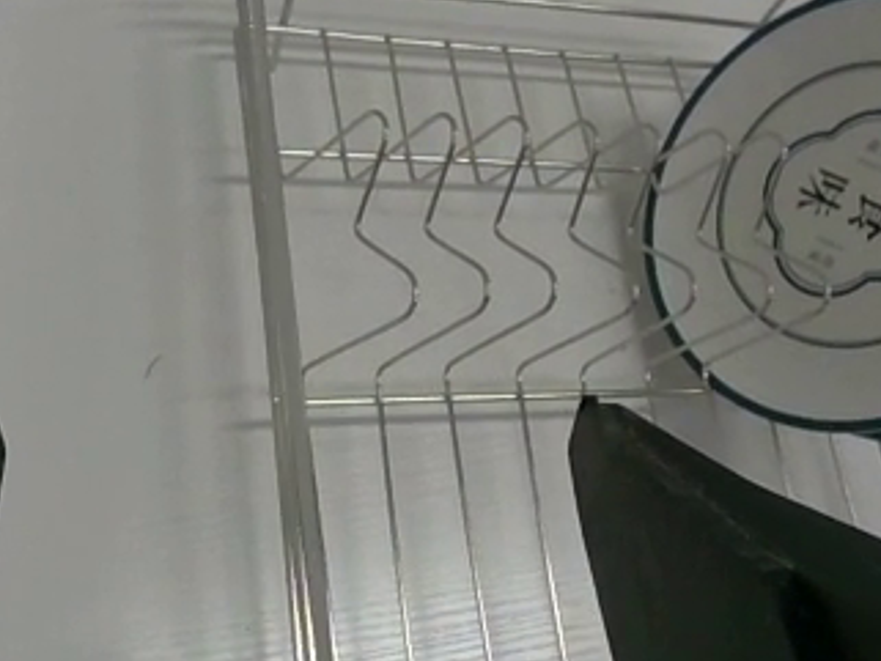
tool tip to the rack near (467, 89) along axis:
32.9 centimeters
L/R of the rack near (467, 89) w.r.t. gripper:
right
